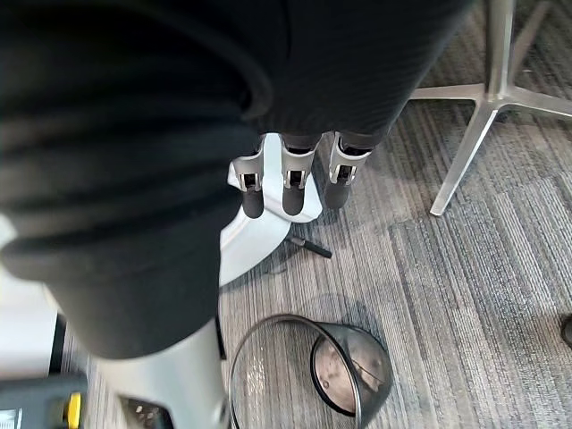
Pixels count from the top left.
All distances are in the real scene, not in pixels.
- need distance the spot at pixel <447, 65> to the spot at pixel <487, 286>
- 0.465 m
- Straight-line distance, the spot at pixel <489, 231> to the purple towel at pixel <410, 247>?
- This photo doesn't show any purple towel.
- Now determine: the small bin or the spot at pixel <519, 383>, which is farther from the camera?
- the small bin
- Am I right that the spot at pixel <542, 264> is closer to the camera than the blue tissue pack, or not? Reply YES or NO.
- I don't see any blue tissue pack in this image.
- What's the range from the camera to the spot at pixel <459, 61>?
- 0.561 m
